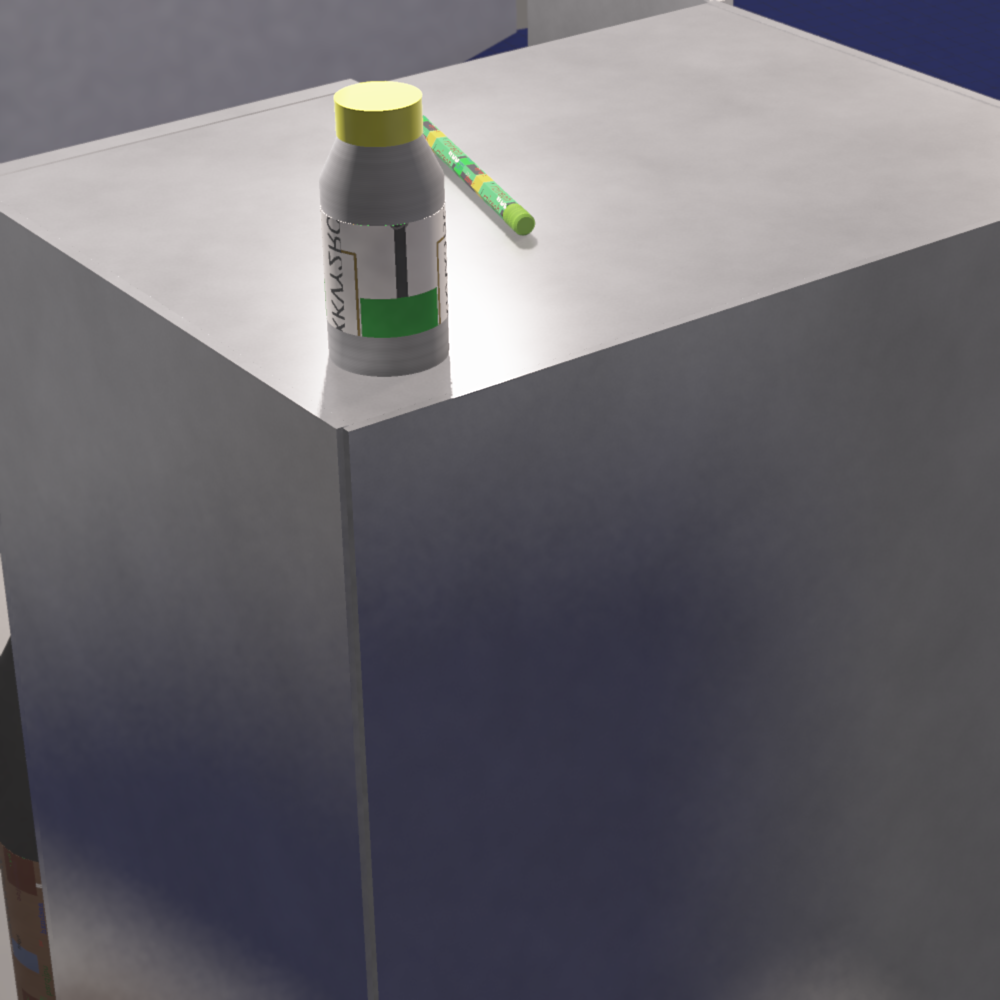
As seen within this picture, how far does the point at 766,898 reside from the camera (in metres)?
1.11

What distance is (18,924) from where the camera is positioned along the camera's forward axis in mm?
1424

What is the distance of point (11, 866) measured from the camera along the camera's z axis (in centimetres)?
140.5

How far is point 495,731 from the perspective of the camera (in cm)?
97.2

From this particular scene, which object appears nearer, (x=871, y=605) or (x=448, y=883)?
(x=448, y=883)

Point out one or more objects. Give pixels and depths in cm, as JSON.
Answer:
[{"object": "pencil", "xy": [478, 180], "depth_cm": 106.1}]

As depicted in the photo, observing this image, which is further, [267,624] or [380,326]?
[267,624]

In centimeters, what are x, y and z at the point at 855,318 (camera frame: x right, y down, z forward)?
(13.7, -7.0, 100.4)

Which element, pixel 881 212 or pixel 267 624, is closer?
pixel 267 624

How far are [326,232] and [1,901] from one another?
838 millimetres

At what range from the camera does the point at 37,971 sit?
143.0 centimetres

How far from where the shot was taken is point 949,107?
1.15m

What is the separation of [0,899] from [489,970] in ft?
2.24

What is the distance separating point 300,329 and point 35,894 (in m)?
0.56

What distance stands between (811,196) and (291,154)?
0.23 metres

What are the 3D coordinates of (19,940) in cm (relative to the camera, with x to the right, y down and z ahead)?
(-26.4, 24.2, 143.0)

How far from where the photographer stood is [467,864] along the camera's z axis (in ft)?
3.25

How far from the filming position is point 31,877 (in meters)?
1.40
